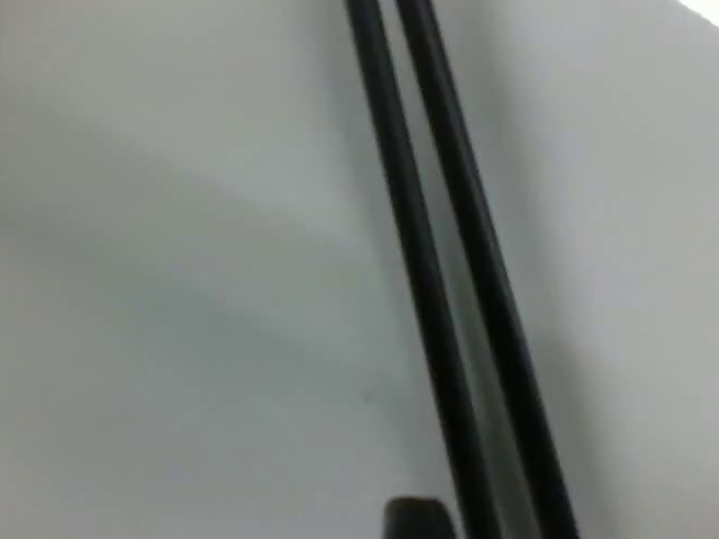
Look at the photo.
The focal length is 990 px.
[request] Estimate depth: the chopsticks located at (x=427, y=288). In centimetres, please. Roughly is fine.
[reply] 17 cm, roughly.
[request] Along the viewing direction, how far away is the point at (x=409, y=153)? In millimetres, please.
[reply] 168 mm, roughly.
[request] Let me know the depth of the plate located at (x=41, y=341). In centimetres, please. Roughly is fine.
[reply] Estimated at 17 cm.
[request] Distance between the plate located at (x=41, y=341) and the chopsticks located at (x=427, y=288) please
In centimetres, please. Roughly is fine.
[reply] Looks like 7 cm.
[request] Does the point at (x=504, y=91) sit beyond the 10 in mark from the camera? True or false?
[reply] False.
